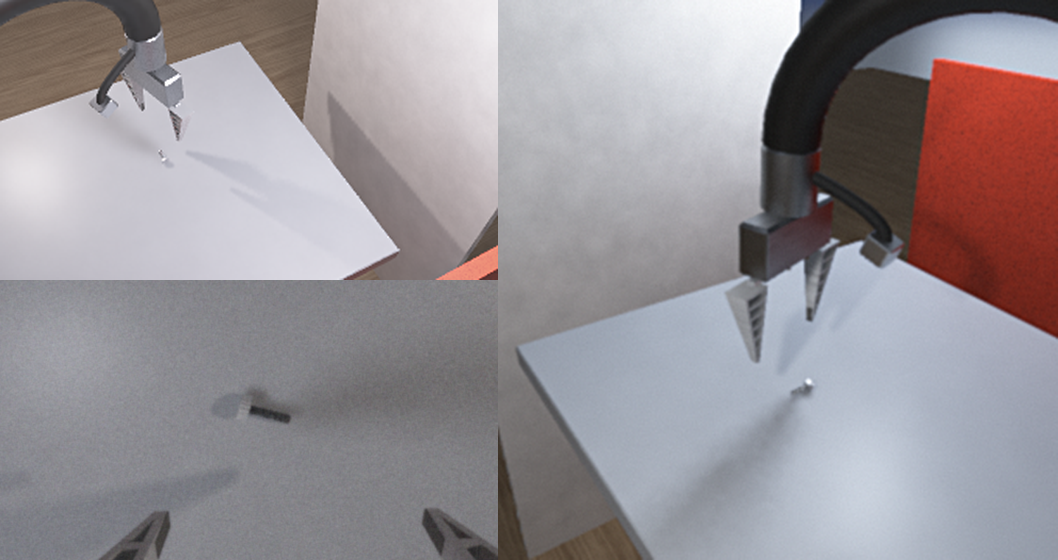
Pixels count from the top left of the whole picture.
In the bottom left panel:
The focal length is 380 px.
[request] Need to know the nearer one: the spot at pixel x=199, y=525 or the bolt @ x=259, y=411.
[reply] Should be the bolt @ x=259, y=411.
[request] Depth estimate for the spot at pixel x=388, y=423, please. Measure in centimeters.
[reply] I'd say 21.6 cm.
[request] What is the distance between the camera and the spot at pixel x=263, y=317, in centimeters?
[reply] Somewhere near 19.7 cm.
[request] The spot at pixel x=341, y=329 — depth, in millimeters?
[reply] The spot at pixel x=341, y=329 sits about 197 mm away.
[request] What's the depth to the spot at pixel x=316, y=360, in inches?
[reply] Estimated at 8.0 in.
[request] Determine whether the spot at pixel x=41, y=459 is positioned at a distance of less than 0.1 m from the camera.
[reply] no
